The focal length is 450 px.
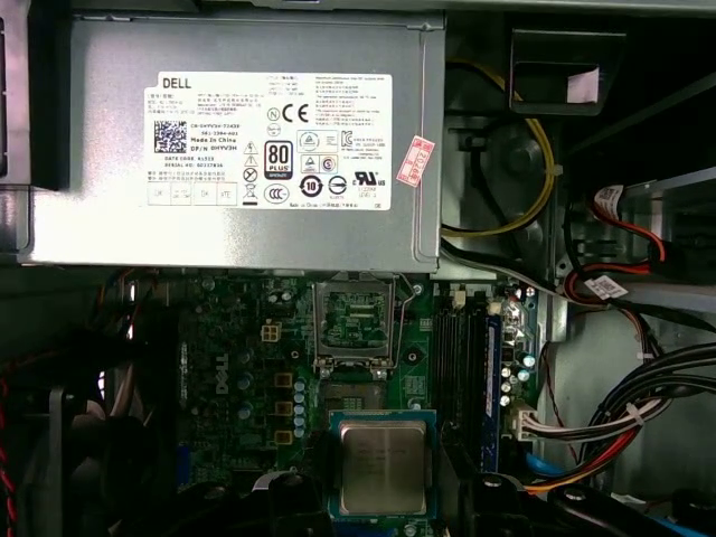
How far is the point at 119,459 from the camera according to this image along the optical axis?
179mm

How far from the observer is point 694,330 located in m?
0.23

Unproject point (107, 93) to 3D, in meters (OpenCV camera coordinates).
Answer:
(-0.078, -0.057, 0.137)

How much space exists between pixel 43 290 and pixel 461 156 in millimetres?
240

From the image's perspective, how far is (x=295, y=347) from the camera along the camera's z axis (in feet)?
0.93

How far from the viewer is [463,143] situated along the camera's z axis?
0.29 m

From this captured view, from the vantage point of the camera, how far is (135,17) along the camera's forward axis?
5.35 inches

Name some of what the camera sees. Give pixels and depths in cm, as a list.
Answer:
- socket [355,319]: 28.2 cm
- cpu [383,463]: 15.0 cm

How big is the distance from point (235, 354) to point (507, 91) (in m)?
0.22

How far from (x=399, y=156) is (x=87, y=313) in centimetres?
15.9

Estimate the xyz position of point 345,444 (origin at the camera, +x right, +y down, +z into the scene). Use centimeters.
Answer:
(-0.4, 5.8, 15.0)

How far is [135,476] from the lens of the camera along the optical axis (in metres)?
0.19

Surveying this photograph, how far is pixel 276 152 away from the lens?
5.46 inches

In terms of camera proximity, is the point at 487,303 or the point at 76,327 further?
the point at 487,303

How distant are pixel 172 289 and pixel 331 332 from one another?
0.10 m

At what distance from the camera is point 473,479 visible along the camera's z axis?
0.364ft

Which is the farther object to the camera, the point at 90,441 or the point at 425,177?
the point at 90,441
